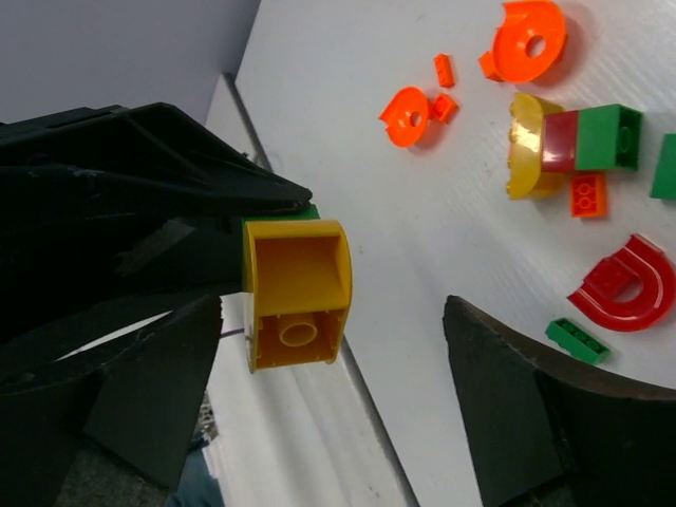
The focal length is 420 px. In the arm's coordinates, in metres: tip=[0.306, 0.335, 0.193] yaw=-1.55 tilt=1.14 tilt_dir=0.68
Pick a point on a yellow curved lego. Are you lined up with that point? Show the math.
Yellow curved lego: at (533, 184)
Where the gripper would land if lowered vertically: (331, 302)
Gap right in the image ≈ -0.009 m (as if seen from straight overhead; perspective puts the point's pixel right of the landing spot)
Gap up in the image ≈ 0.051 m
Image right, in the arm's axes = (cos(yaw), sin(yaw)) = (cos(-1.55), sin(-1.55)) = (0.021, -1.000)
Image up, in the arm's axes = (-sin(yaw), cos(yaw)) = (1.000, 0.021)
Move = gap right × image right + gap up × image up = -0.009 × (0.021, -1.000) + 0.051 × (1.000, 0.021) = (0.051, 0.010) m
New position = tip + move = (0.306, 0.335) + (0.051, 0.010) = (0.357, 0.345) m
Length of the move = √(0.051² + 0.010²) = 0.052 m
Lined up (within 0.02 m)? 0.052 ≥ 0.02, so no
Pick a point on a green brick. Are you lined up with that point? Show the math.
Green brick: at (608, 129)
Where the gripper would land if lowered vertically: (331, 302)
Gap right in the image ≈ 0.031 m
Gap up in the image ≈ 0.075 m
Image right, in the arm's axes = (cos(yaw), sin(yaw)) = (cos(-1.55), sin(-1.55)) = (0.021, -1.000)
Image up, in the arm's axes = (-sin(yaw), cos(yaw)) = (1.000, 0.021)
Move = gap right × image right + gap up × image up = 0.031 × (0.021, -1.000) + 0.075 × (1.000, 0.021) = (0.076, -0.029) m
New position = tip + move = (0.306, 0.335) + (0.076, -0.029) = (0.382, 0.306) m
Length of the move = √(0.076² + (-0.029)²) = 0.081 m
Lined up (within 0.02 m)? 0.081 ≥ 0.02, so no
